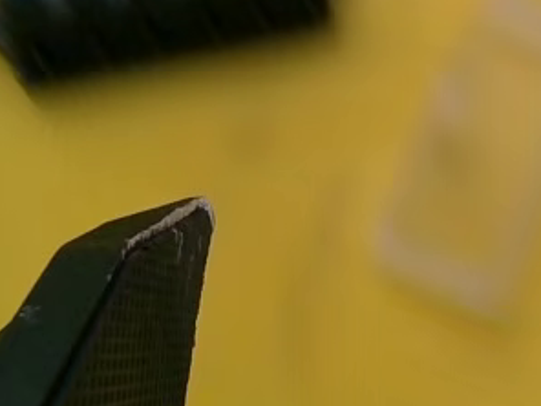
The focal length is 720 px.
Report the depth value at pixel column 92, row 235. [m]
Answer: Approx. 0.085 m
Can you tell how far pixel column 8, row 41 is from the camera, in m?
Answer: Approx. 0.199 m
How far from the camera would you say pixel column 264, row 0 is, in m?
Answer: Approx. 0.207 m
